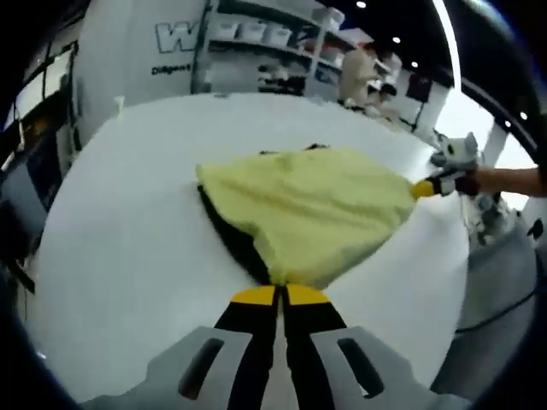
Question: Depth reading at the pale yellow cloth garment at (308, 209)?
A: 8.2 inches
B: 5.3 inches
Answer: A

Question: Quick one: depth of the broad white round-edged table at (127, 248)?
A: 5.6 inches
B: 15.5 inches
C: 9.3 inches
D: 3.3 inches
Answer: A

Question: depth from camera for the flat dark blue template sheet at (235, 244)
A: 23.0 inches
B: 41.7 inches
C: 7.0 inches
D: 12.7 inches
Answer: C

Question: Range to the point at (133, 114)?
A: 35.0 inches
B: 9.5 inches
C: 67.2 inches
D: 18.2 inches
Answer: D

Question: Camera distance of the point at (373, 317)?
A: 2.5 inches
B: 1.2 inches
C: 5.4 inches
Answer: C

Question: Tell me which of the point at (289, 167) and the point at (133, 123) sits nearer to the lens.
A: the point at (133, 123)
B: the point at (289, 167)
Answer: B

